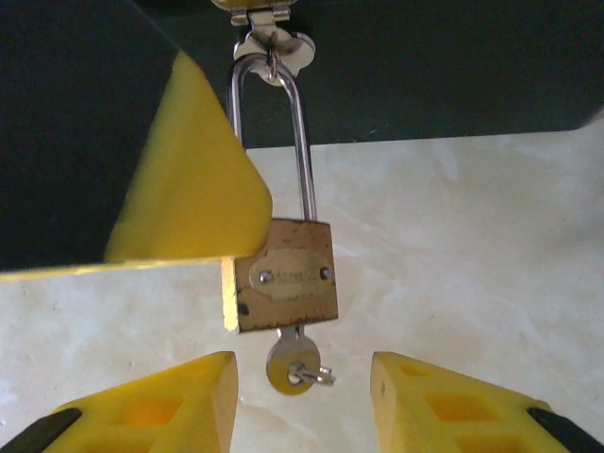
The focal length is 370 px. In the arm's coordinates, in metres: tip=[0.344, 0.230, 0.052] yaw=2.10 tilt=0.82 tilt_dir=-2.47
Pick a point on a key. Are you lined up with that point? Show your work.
Key: pixel (291, 363)
Where the gripper would land if it went straight down: (307, 366)
Gap right in the picture ≈ -0.003 m
Gap up in the picture ≈ 0.001 m
Picture right, in the arm's axes = (cos(yaw), sin(yaw)) = (cos(2.10), sin(2.10)) = (-0.505, 0.863)
Picture up, in the arm's axes = (-sin(yaw), cos(yaw)) = (-0.863, -0.505)
Move = gap right × picture right + gap up × picture up = -0.003 × (-0.505, 0.863) + 0.001 × (-0.863, -0.505) = (0.001, -0.003) m
Goal = tip + move = (0.344, 0.230) + (0.001, -0.003) = (0.345, 0.227) m
Length of the move = √(0.001² + (-0.003)²) = 0.003 m
Lined up (within 0.02 m)? 0.003 < 0.02, so yes
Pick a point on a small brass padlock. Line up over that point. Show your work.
Small brass padlock: pixel (281, 276)
Where the gripper would land if it went straight down: (307, 366)
Gap right in the picture ≈ -0.004 m
Gap up in the picture ≈ 0.020 m
Picture right, in the arm's axes = (cos(yaw), sin(yaw)) = (cos(2.10), sin(2.10)) = (-0.505, 0.863)
Picture up, in the arm's axes = (-sin(yaw), cos(yaw)) = (-0.863, -0.505)
Move = gap right × picture right + gap up × picture up = -0.004 × (-0.505, 0.863) + 0.020 × (-0.863, -0.505) = (-0.015, -0.014) m
Goal = tip + move = (0.344, 0.230) + (-0.015, -0.014) = (0.329, 0.216) m
Length of the move = √((-0.015)² + (-0.014)²) = 0.021 m
Lined up to begin with (within 0.02 m)? 0.021 ≥ 0.02, so no
